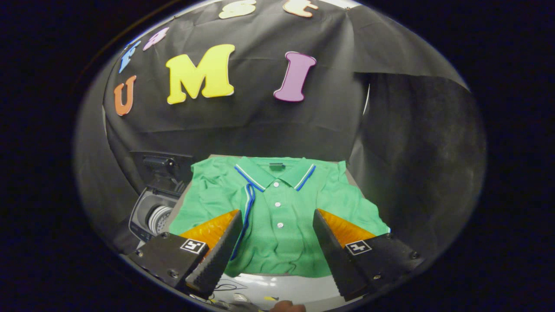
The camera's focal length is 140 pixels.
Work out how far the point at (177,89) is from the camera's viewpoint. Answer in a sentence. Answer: From the look of it, the point at (177,89) is 448 mm from the camera.
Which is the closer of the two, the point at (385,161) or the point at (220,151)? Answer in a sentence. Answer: Out of the point at (385,161) and the point at (220,151), closest to the camera is the point at (385,161).
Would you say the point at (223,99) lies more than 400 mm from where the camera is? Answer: Yep.
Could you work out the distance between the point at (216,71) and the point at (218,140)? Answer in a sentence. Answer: The point at (218,140) lies at a distance from the point at (216,71) of about 398 mm.
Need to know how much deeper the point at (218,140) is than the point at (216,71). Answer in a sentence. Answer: Seen from the camera, the point at (218,140) lies further off than the point at (216,71) by about 218 mm.
